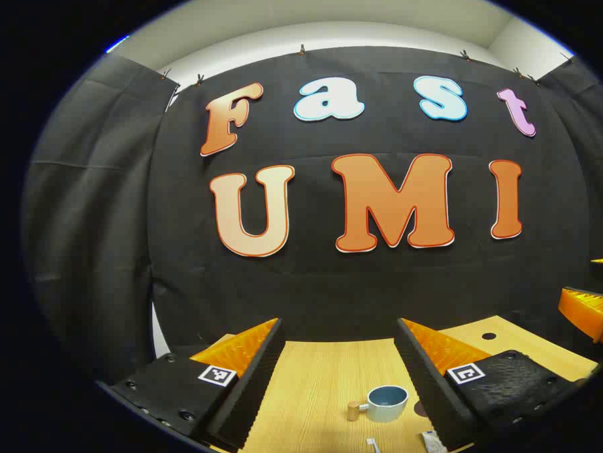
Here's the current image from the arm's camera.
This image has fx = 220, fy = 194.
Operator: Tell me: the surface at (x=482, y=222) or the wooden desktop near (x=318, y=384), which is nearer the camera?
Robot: The wooden desktop near (x=318, y=384).
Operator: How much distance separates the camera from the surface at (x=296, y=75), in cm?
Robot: Close to 71.7 centimeters.
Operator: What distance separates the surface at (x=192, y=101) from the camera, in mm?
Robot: 845 millimeters or so.
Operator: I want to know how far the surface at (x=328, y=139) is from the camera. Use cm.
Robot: Somewhere near 63.0 centimeters.
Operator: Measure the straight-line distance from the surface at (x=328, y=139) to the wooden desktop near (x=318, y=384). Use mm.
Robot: Close to 798 millimeters.
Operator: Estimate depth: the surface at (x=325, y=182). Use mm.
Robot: Estimated at 597 millimeters.
